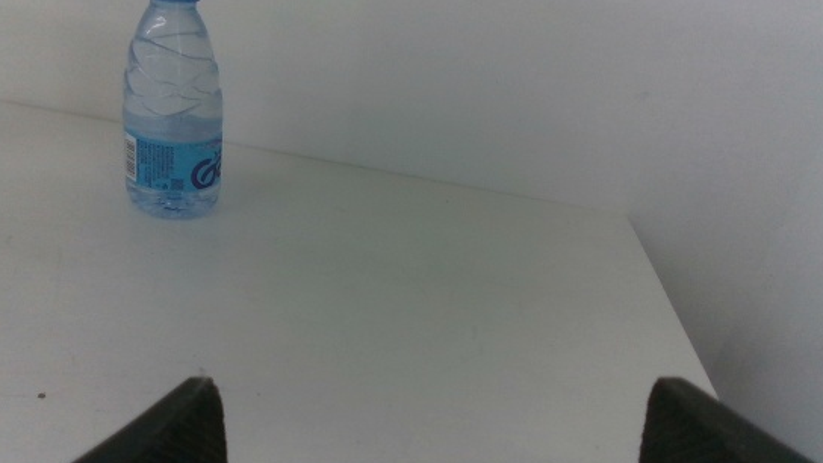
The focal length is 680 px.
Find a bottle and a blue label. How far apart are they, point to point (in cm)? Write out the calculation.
Bottle: at (171, 88), depth ≈ 45.8 cm
Blue label: at (167, 165), depth ≈ 48.2 cm
Difference in the image plane ≈ 5.0 cm
Depth difference = 48.2 − 45.8 = 2.4 cm
Straight-line distance = √(difference in the image plane² + depth difference²) = √(5.0² + 2.4²) = 5.5 cm
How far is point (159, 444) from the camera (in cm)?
9.2
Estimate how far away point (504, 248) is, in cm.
56.0
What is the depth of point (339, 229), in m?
0.53
